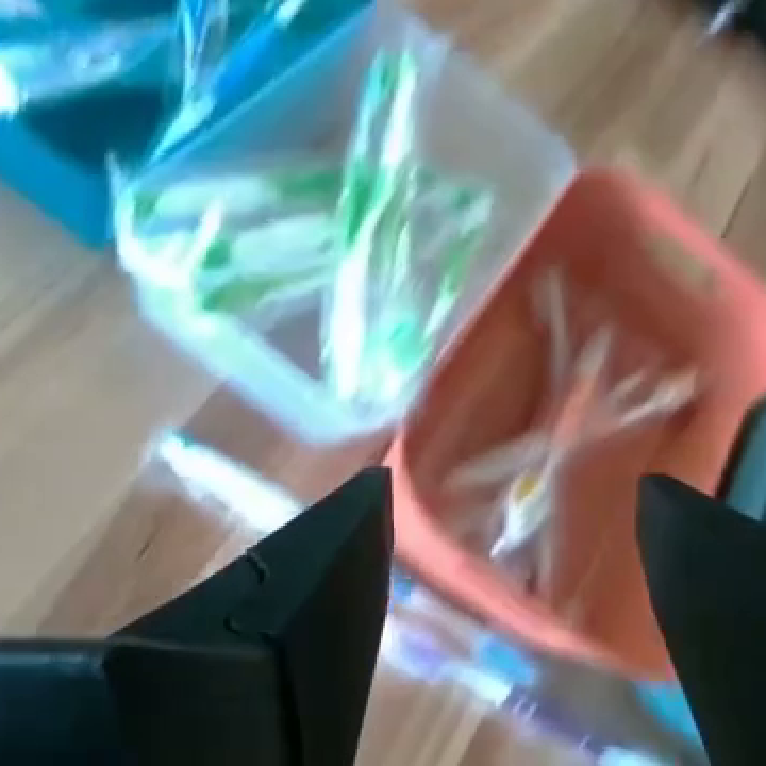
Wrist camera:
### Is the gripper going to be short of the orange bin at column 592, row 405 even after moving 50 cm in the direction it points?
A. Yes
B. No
B

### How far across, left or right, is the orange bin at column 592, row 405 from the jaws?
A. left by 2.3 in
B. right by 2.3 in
B

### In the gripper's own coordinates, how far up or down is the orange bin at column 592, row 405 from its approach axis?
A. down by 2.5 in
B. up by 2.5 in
A

